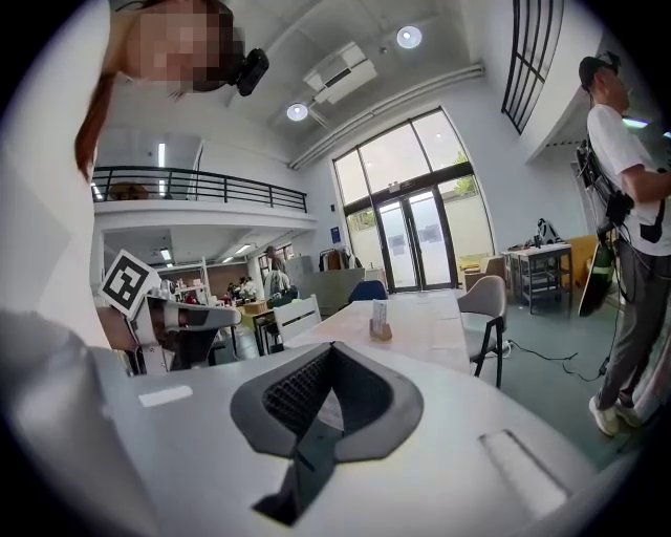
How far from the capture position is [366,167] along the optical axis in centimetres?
412.6

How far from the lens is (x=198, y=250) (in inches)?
182.74

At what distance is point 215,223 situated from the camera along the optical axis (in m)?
2.777

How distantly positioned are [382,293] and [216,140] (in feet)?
17.598

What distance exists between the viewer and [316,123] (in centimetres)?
413.3

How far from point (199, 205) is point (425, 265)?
5149mm

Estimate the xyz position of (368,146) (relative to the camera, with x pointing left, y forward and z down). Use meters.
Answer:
(-0.983, 3.985, -3.533)

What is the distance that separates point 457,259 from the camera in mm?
3102

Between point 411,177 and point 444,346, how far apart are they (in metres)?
4.224

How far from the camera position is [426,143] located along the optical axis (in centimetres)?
304.1

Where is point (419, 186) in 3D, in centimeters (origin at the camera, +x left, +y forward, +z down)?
(-203.6, 331.7, -191.9)

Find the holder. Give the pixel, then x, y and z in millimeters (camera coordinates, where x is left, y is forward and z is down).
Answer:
(384,334), at (-186, 559, 258)

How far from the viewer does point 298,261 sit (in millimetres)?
5093

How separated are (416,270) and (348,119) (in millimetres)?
4566

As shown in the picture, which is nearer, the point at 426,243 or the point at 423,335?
the point at 423,335

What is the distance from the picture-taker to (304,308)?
3.761 ft

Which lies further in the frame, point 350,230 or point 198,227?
point 350,230
